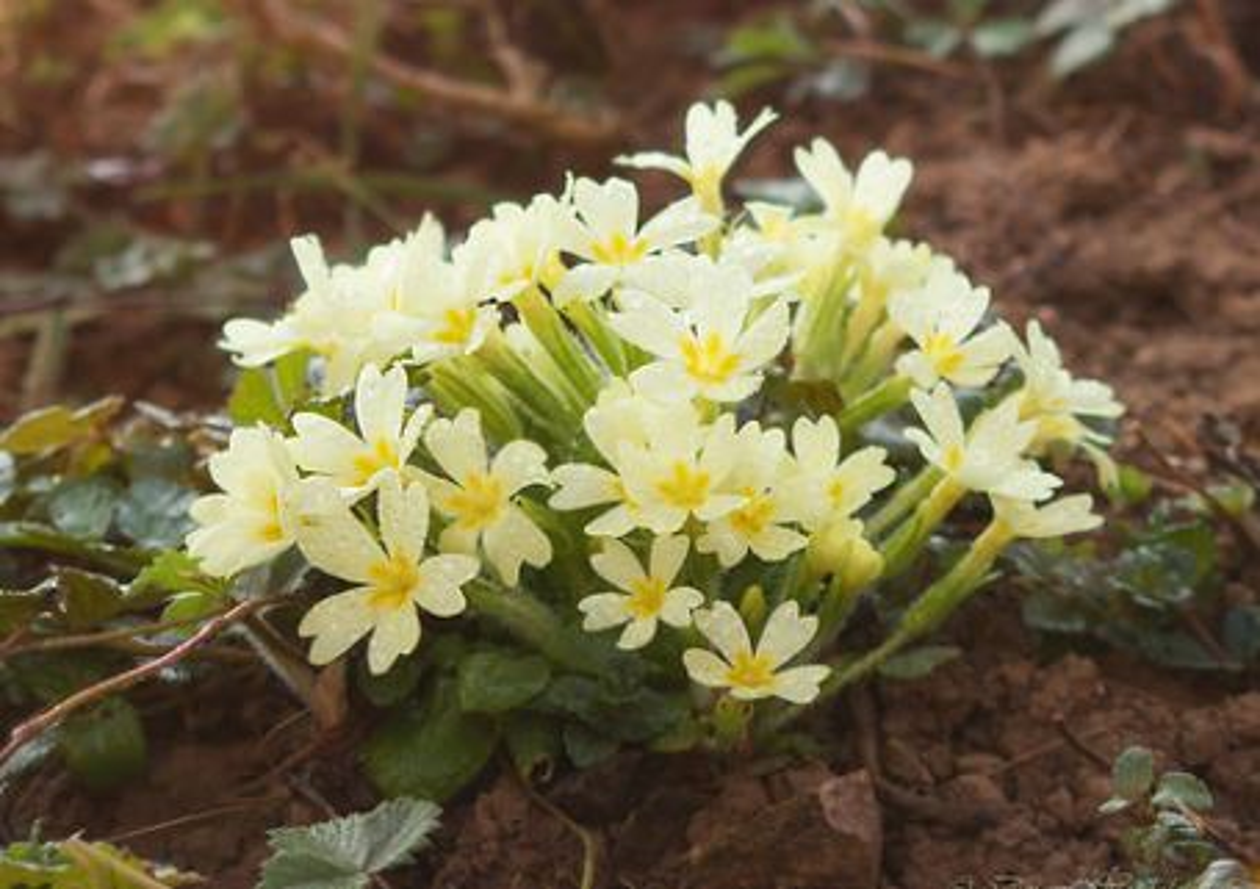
Wider than 23 millimeters? I mean the five-petaled flower at x=380, y=577. Answer in JSON. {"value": true}
What's the depth to the small green seedling at x=1170, y=826, in mm? Answer in JSON. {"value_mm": 456}
i need the depth for the green flower stem at x=906, y=624
Answer in mm. Answer in JSON. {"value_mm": 492}
Work out how long the plant rosette at x=638, y=461 is. Answer in mm. Answer in JSON. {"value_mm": 164}
